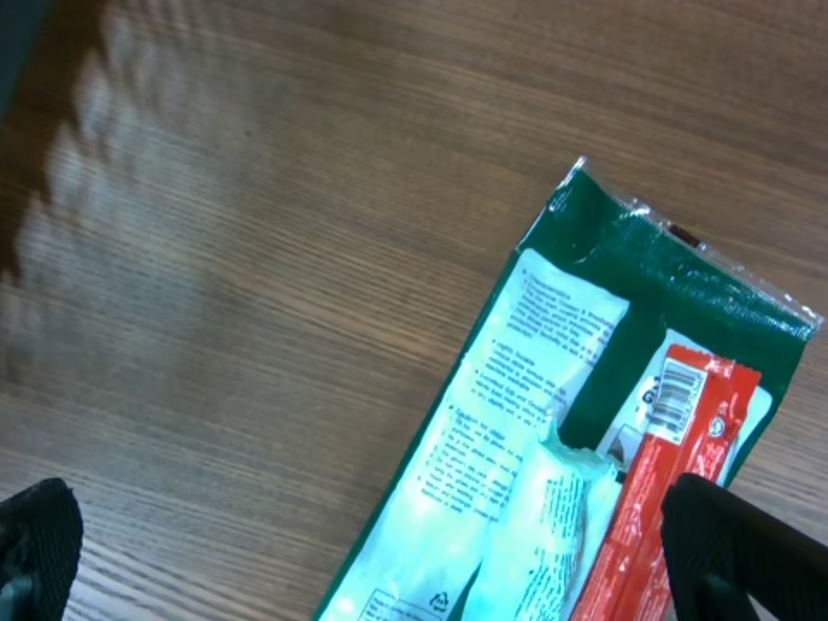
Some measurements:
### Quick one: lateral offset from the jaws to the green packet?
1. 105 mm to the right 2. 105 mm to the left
1

